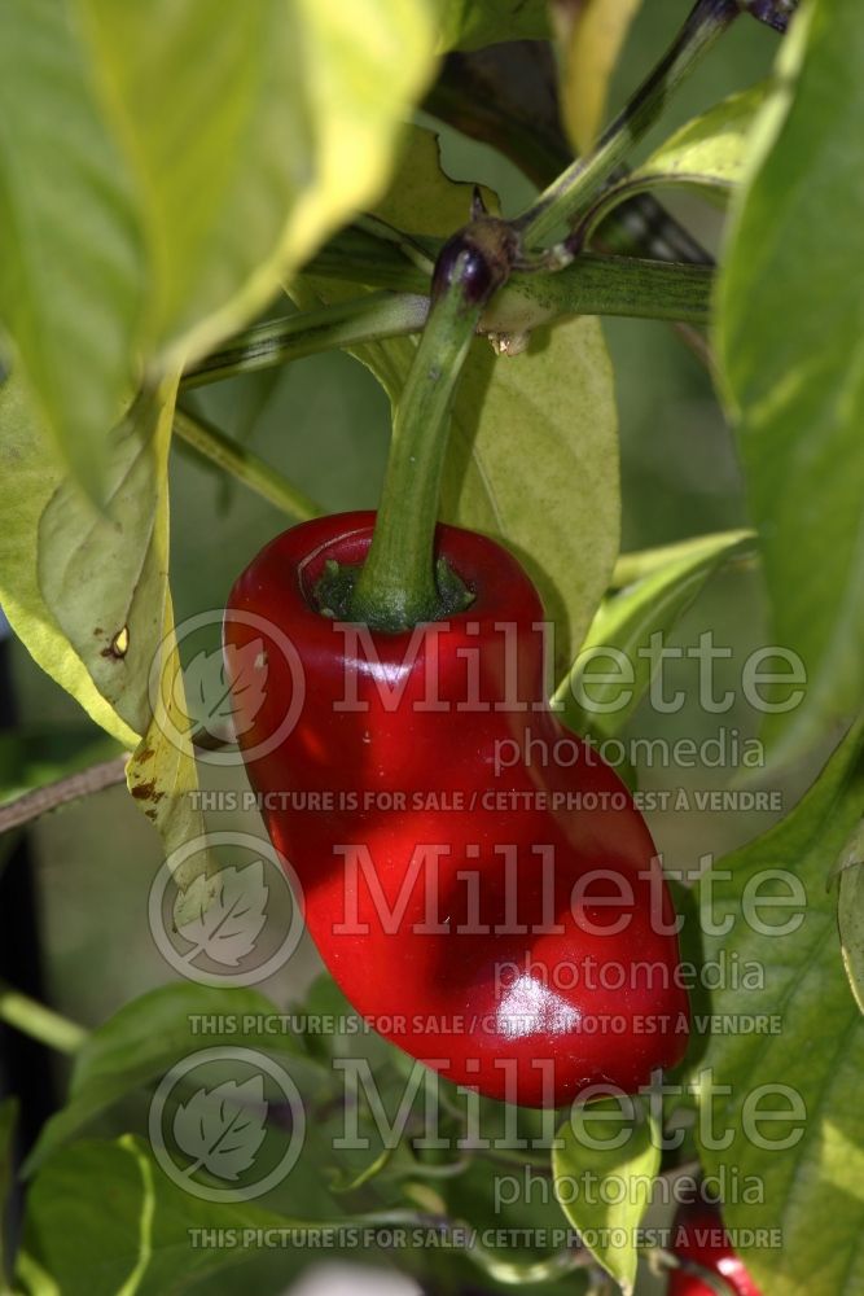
Input: Does the red pepper located at (457,830) measure wider than 2 cm across?
(a) Yes
(b) No
Output: (a) Yes
Input: Does the pepper plant branch located at (500,315) measure wider than 2 cm across?
(a) No
(b) Yes
Output: (a) No
Input: If I'm looking through this camera, how far away is the red pepper located at (457,830)?
(a) 53 cm
(b) 16 cm
(c) 30 cm
(d) 96 cm
Output: (c) 30 cm
Input: The red pepper located at (457,830) and the pepper stem located at (426,434): which is the larger item?
(a) the pepper stem
(b) the red pepper
Output: (b) the red pepper
Input: Give me the range from the camera to the pepper plant branch located at (500,315).
(a) 28 cm
(b) 46 cm
(c) 18 cm
Output: (a) 28 cm
Input: Work out how far the pepper stem located at (426,434) is from the camera's viewpoint.
(a) 99 cm
(b) 65 cm
(c) 28 cm
(d) 42 cm
Output: (c) 28 cm
Input: How far away does the green leaf located at (520,427) sit from the point where this was shot?
(a) 65 cm
(b) 35 cm
Output: (b) 35 cm
